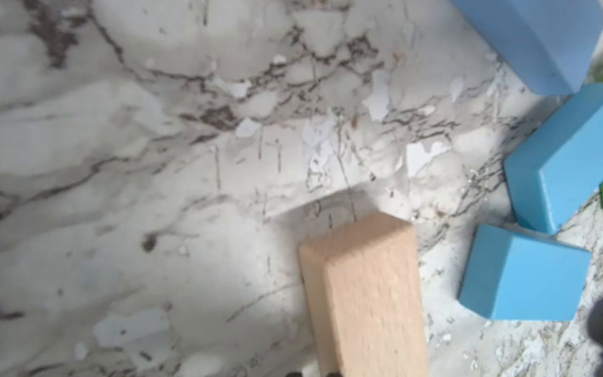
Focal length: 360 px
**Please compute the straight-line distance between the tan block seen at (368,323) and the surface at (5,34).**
0.094 m

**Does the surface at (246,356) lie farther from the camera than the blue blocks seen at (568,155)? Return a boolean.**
False

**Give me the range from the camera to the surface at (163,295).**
0.085 m

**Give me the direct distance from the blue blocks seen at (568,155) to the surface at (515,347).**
0.084 m

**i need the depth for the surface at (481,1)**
0.101 m

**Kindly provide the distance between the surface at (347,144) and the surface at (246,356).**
0.060 m

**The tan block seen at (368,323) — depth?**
0.091 m

